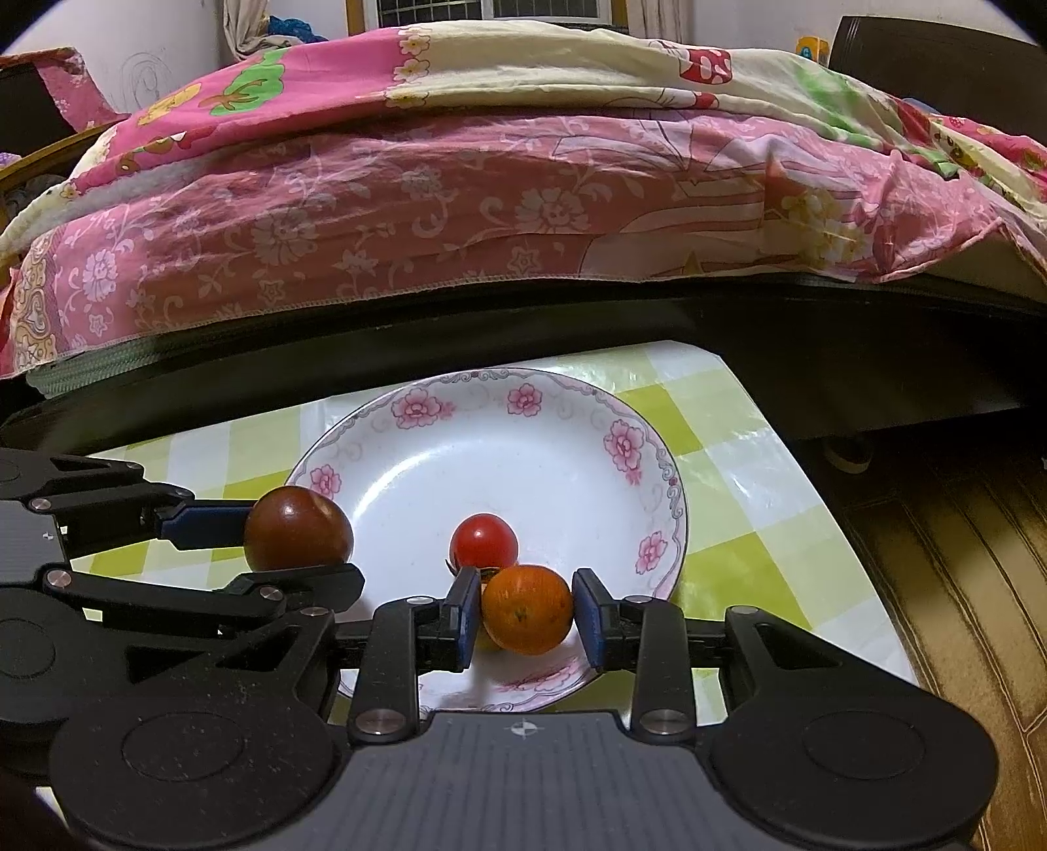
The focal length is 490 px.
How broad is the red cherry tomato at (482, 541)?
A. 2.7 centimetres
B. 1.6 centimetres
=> A
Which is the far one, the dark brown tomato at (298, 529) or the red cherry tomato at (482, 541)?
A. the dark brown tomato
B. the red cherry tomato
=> B
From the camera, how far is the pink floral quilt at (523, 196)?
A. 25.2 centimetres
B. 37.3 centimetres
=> A
